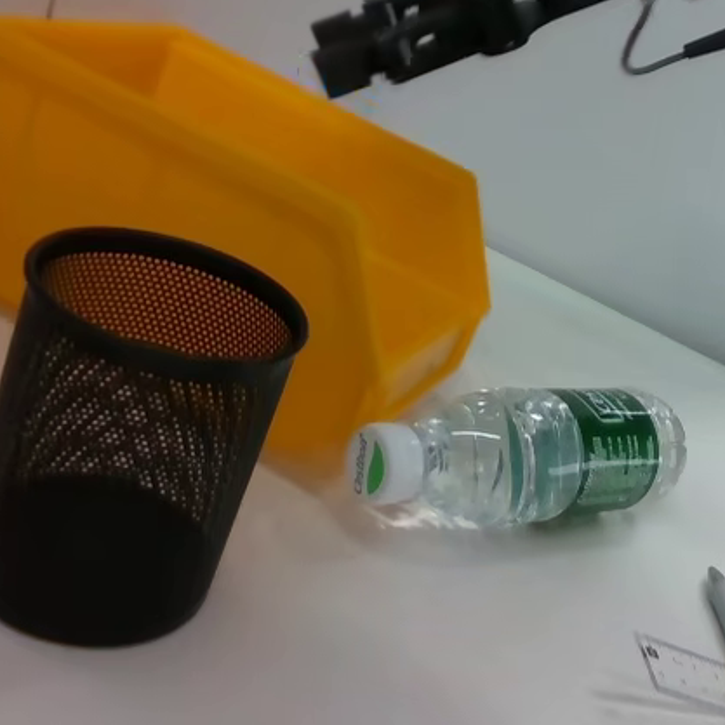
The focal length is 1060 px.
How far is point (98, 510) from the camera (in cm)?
30.6
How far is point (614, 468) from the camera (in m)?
0.477
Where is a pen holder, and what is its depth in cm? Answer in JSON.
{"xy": [124, 432], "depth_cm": 29.7}
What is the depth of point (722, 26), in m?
0.773
